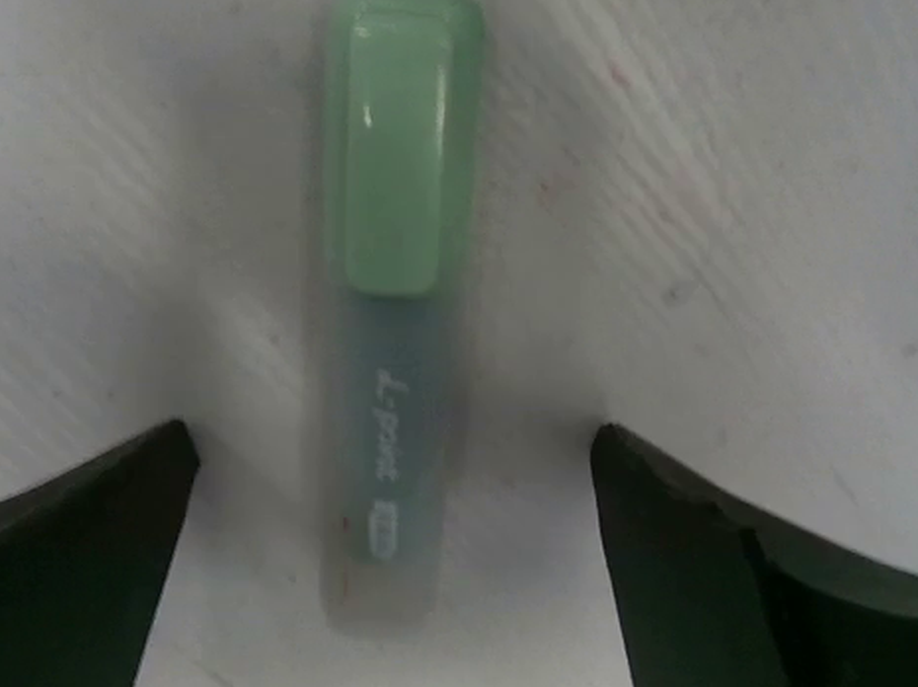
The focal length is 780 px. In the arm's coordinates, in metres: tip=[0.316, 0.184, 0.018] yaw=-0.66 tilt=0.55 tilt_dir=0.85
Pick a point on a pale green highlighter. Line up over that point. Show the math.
Pale green highlighter: pixel (393, 344)
Going straight down, the gripper lands at: (390, 441)
Gap right in the picture ≈ 0.000 m
Gap up in the picture ≈ 0.024 m
Picture right, in the arm's axes = (cos(yaw), sin(yaw)) = (cos(-0.66), sin(-0.66)) = (0.790, -0.613)
Picture up, in the arm's axes = (-sin(yaw), cos(yaw)) = (0.613, 0.790)
Move = gap right * picture right + gap up * picture up = 0.000 * (0.790, -0.613) + 0.024 * (0.613, 0.790) = (0.015, 0.019) m
New position = tip + move = (0.316, 0.184) + (0.015, 0.019) = (0.331, 0.203) m
Length of the move = sqrt(0.015^2 + 0.019^2) = 0.024 m
Lined up to begin with (within 0.02 m)? 0.024 >= 0.02, so no
